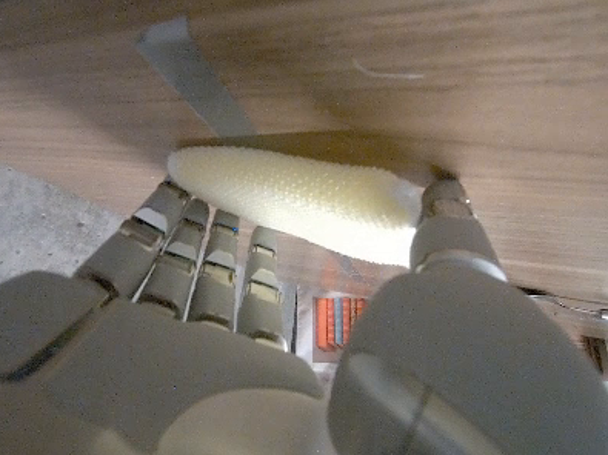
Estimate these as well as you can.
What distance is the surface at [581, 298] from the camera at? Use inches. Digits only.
13.3
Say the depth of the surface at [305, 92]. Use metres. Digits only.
0.103
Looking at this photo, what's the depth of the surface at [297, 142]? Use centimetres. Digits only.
13.1
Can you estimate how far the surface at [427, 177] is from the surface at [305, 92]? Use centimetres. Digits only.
6.7
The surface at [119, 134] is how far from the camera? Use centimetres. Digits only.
14.9
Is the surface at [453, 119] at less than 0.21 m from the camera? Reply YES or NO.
YES.
